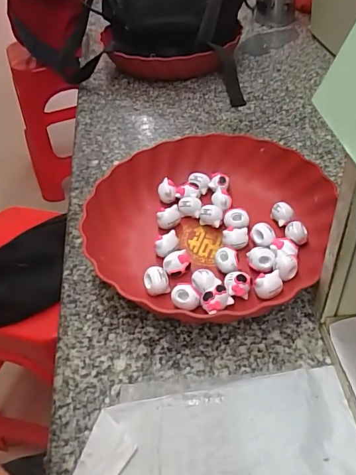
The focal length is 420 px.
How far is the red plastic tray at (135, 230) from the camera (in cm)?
42.5
